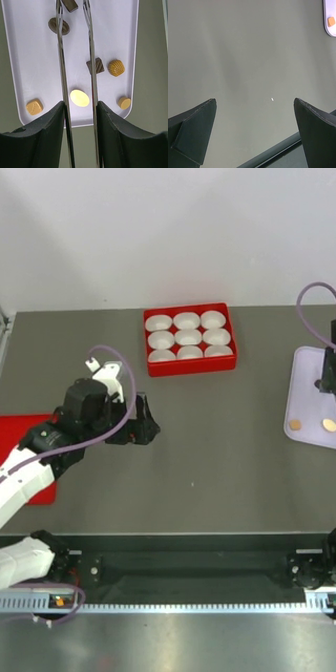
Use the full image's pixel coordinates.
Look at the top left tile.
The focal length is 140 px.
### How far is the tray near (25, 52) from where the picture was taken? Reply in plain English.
The tray near (25, 52) appears at a camera distance of 9.2 inches.

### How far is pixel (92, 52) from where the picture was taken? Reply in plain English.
Pixel (92, 52) appears at a camera distance of 10.0 inches.

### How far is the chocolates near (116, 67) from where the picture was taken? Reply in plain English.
The chocolates near (116, 67) appears at a camera distance of 9.9 inches.

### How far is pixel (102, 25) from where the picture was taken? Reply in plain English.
Pixel (102, 25) appears at a camera distance of 9.7 inches.

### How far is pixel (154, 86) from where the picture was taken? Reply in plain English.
Pixel (154, 86) appears at a camera distance of 11.7 inches.

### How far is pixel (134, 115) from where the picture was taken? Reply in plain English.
Pixel (134, 115) appears at a camera distance of 12.0 inches.

